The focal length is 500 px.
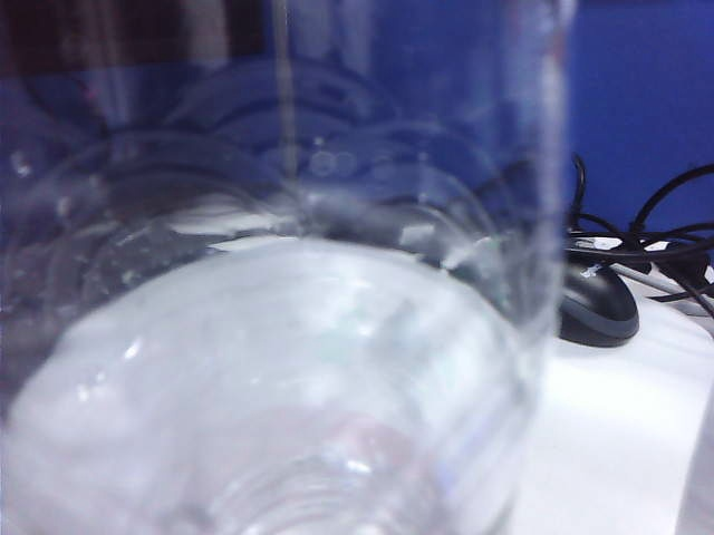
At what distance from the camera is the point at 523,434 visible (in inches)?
8.09

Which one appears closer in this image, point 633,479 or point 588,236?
point 633,479

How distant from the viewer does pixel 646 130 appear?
0.432 m

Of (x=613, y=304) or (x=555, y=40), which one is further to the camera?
(x=555, y=40)

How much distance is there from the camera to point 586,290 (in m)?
0.267

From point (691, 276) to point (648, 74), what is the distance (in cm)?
18.7

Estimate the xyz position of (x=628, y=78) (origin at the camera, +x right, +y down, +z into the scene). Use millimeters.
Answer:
(221, -161, 429)

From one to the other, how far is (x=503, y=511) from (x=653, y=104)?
382mm

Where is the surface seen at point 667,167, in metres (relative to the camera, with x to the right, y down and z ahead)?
(0.253, -0.085, 0.428)

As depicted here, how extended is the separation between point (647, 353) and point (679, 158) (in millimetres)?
235

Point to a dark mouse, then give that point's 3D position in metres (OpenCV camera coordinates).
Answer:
(596,308), at (0.119, 0.020, 0.263)

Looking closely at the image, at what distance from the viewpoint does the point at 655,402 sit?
0.233m

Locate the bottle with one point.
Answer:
[278, 334]

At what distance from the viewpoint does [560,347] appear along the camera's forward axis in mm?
270

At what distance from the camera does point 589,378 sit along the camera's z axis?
0.248 meters

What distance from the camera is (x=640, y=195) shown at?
445mm

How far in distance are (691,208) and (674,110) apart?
0.267 feet

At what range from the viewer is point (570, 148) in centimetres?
47.3

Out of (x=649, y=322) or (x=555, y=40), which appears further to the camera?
(x=555, y=40)
